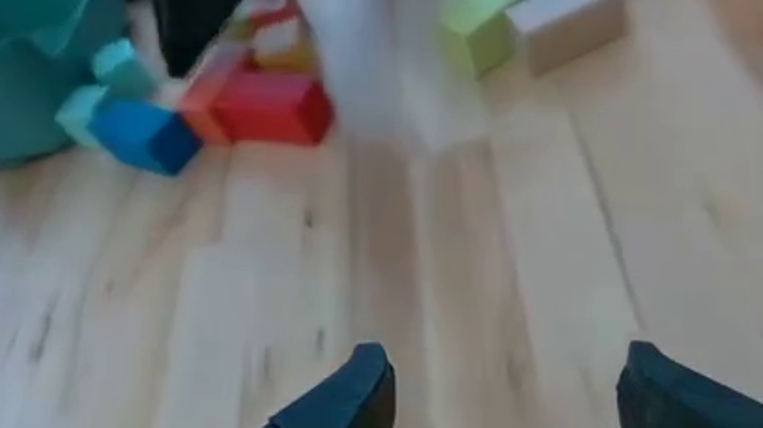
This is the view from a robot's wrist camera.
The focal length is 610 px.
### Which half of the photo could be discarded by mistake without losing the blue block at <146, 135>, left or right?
right

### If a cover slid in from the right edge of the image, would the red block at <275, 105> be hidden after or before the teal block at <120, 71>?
before

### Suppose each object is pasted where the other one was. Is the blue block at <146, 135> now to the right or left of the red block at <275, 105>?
right

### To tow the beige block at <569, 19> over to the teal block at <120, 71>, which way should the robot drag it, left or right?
left

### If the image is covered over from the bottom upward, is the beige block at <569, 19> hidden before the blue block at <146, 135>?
no

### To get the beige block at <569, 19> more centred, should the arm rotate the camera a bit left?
no

